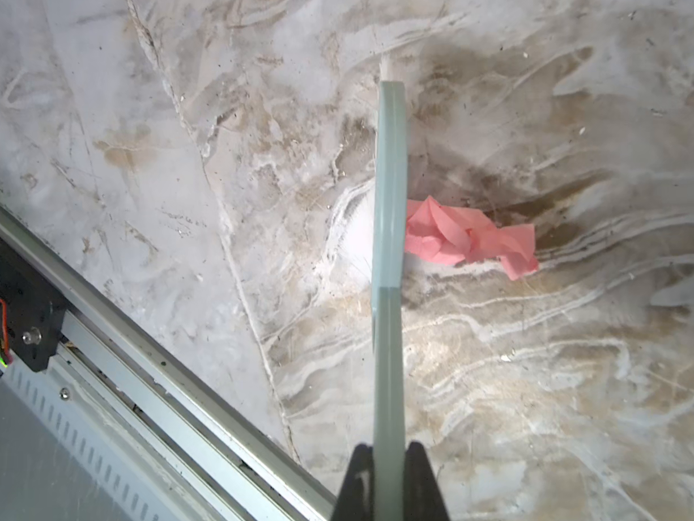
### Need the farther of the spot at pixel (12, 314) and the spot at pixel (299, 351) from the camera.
The spot at pixel (12, 314)

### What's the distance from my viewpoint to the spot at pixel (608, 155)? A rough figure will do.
0.15 m

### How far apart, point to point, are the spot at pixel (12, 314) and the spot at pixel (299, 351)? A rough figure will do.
0.28 m

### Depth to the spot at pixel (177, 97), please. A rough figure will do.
0.26 m

